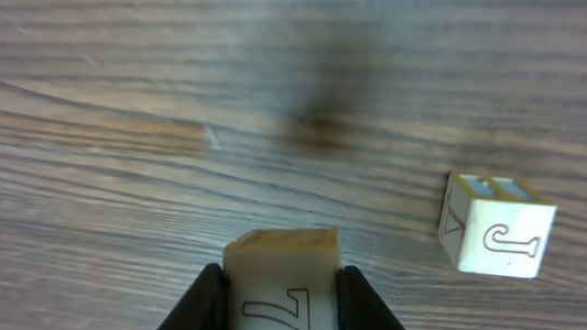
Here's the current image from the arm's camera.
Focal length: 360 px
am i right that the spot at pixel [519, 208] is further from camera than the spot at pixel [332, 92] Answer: No
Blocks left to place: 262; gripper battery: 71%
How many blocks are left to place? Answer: There are 262 blocks left to place.
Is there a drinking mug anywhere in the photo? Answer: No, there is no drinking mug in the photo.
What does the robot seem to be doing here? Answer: It seems to be picking up or placing a small white block on a wooden surface, perhaps next to another one.
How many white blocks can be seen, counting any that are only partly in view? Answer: There are two white blocks in view.
